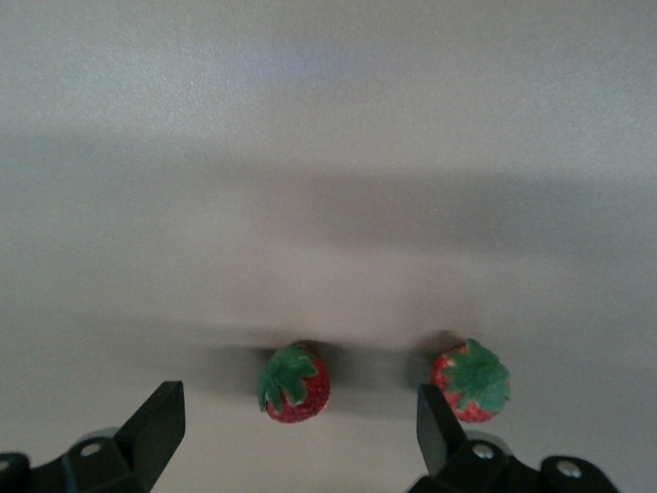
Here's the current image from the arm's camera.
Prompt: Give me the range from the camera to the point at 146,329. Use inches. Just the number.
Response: 7.1

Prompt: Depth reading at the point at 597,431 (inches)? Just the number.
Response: 7.3

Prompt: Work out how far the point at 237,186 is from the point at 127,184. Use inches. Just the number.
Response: 1.8

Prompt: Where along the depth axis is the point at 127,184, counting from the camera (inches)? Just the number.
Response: 6.4

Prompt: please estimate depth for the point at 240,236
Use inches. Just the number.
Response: 6.6

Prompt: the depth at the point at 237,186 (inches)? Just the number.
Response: 6.4

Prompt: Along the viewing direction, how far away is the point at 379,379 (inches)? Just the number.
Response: 7.2

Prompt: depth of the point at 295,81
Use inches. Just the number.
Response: 5.9

